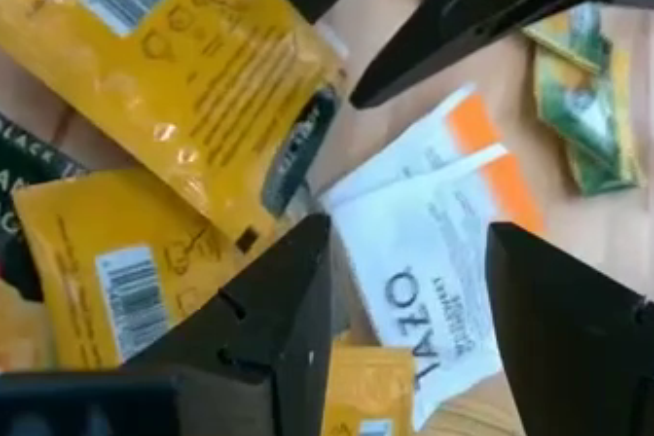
Where, right or left, would the yellow sachet @ (x=146, y=22) be in a top-bottom flipped copy of the picture?
left

If the image is cropped to the columns between its right edge and the green sachet @ (x=565, y=32)'s center, is the yellow sachet @ (x=146, y=22)'s center inside the crop?
no

Comparing closeness to the camera, which of these claims is accurate: the yellow sachet @ (x=146, y=22) is nearer or the green sachet @ (x=565, y=32) is nearer?
the yellow sachet is nearer

From the camera's view, to which side is the gripper displaced from the green sachet @ (x=565, y=32), left or right?
left

